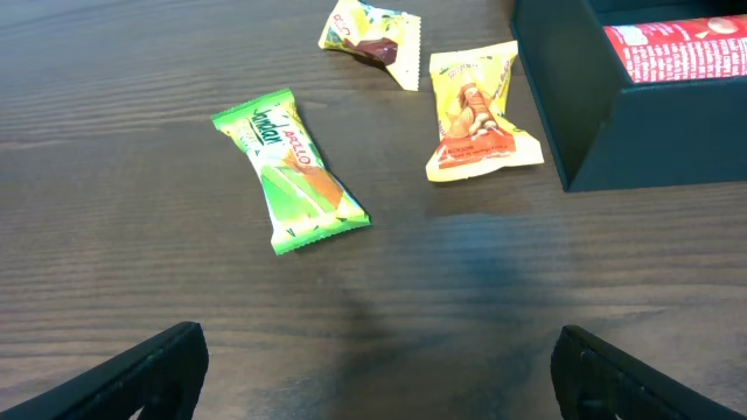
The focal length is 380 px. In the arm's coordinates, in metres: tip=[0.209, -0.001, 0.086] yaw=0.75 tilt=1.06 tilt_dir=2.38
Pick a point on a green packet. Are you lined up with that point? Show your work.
Green packet: at (315, 210)
Spot straight below the gripper: (398, 403)
Error right in the picture ≈ -0.042 m
Error up in the picture ≈ 0.095 m
Picture right, in the arm's axes = (cos(yaw), sin(yaw)) = (cos(0.75), sin(0.75)) = (0.732, 0.682)
Picture up, in the arm's axes = (-sin(yaw), cos(yaw)) = (-0.682, 0.732)
Move = error right · picture right + error up · picture up = -0.042 · (0.732, 0.682) + 0.095 · (-0.682, 0.732) = (-0.096, 0.041) m
Target = tip + move = (0.209, -0.001) + (-0.096, 0.041) = (0.113, 0.040) m
Distance to move = √((-0.096)² + 0.041²) = 0.104 m
Lined up (within 0.02 m)? 0.104 ≥ 0.02, so no
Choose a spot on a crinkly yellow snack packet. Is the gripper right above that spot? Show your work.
Crinkly yellow snack packet: at (369, 30)
Spot straight below the gripper: (398, 403)
Error right in the picture ≈ -0.013 m
Error up in the picture ≈ 0.254 m
Picture right, in the arm's axes = (cos(yaw), sin(yaw)) = (cos(0.75), sin(0.75)) = (0.732, 0.682)
Picture up, in the arm's axes = (-sin(yaw), cos(yaw)) = (-0.682, 0.732)
Move = error right · picture right + error up · picture up = -0.013 · (0.732, 0.682) + 0.254 · (-0.682, 0.732) = (-0.183, 0.177) m
Target = tip + move = (0.209, -0.001) + (-0.183, 0.177) = (0.026, 0.176) m
Distance to move = √((-0.183)² + 0.177²) = 0.255 m
Lined up (within 0.02 m)? 0.255 ≥ 0.02, so no
